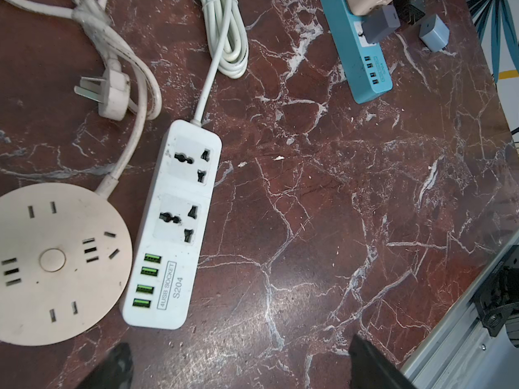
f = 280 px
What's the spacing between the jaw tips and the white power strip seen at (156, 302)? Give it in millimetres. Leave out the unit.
137
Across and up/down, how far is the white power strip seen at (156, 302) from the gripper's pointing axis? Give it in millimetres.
left by 65, down by 76
